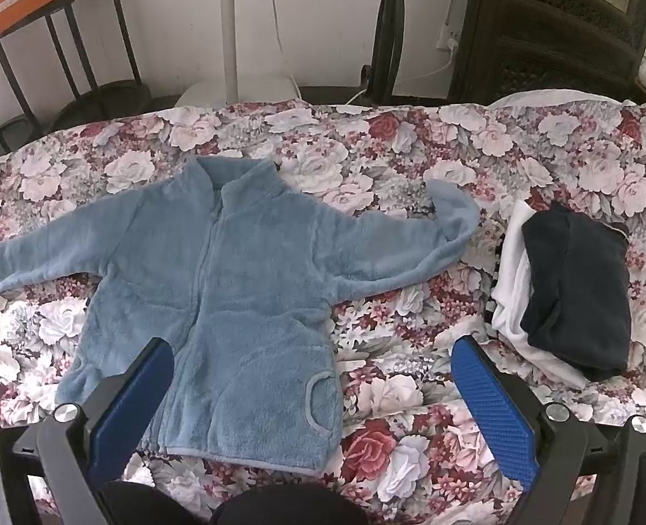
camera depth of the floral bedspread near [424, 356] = 40.9 centimeters.
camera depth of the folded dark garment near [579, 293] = 32.8 centimeters.
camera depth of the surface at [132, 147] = 56.6 centimeters.
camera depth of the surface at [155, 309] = 44.0 centimeters.
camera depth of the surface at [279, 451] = 28.5 centimeters.
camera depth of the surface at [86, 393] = 31.5 centimeters.
